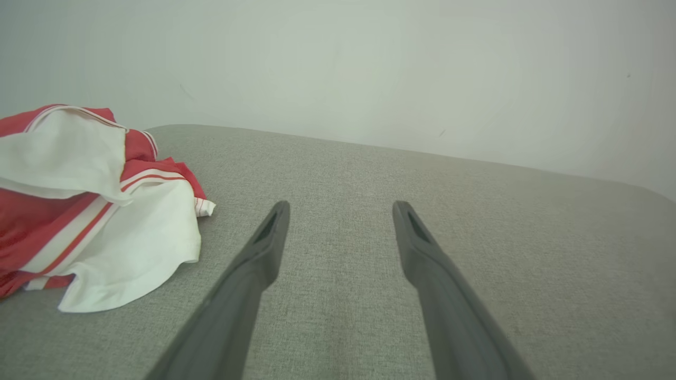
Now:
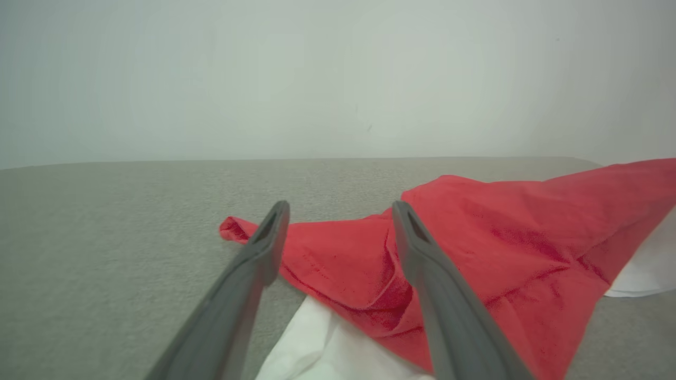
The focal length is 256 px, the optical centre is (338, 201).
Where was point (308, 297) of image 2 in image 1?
hidden
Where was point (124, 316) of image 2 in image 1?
[302, 203]
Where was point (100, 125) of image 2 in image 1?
[244, 107]
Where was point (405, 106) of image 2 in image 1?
[477, 117]
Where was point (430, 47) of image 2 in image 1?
[506, 70]
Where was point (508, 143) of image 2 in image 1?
[573, 162]
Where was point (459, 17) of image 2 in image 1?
[535, 46]
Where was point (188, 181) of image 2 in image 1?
[316, 148]
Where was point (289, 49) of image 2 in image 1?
[389, 64]
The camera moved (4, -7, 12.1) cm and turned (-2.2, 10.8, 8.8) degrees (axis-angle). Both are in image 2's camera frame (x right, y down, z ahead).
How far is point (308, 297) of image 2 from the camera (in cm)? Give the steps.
Match in image 1: hidden, so can't triangulate
Depth by eye ≈ 17.6 cm
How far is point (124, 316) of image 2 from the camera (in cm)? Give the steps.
Match in image 1: (302, 203)
Lens distortion: too large to triangulate
Depth by eye ≈ 15.2 cm
